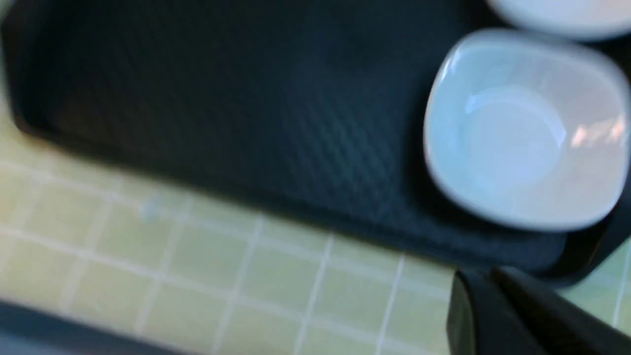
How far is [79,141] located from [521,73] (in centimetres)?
30.7

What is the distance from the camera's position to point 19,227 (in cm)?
29.1

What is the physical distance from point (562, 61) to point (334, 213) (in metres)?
0.191

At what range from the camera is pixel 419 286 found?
29.1 cm

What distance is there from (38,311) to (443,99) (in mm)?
295

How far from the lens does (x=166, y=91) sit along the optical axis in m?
0.315

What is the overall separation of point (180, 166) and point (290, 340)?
0.444 ft

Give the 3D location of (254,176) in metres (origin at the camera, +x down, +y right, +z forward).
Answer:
(-0.006, -0.047, 0.303)

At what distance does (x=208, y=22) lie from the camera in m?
0.326

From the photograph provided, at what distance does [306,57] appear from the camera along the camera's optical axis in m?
0.325

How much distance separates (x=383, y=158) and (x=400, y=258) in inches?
2.73

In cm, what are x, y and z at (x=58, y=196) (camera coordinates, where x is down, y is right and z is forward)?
(0.7, -17.5, 29.5)

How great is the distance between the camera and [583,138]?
30.3 centimetres

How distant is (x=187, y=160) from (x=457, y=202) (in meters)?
0.185

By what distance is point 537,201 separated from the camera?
0.289m

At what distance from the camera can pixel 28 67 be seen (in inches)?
11.85

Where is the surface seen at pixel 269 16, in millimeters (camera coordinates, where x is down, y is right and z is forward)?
(-124, -40, 328)

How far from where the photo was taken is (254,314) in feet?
0.933
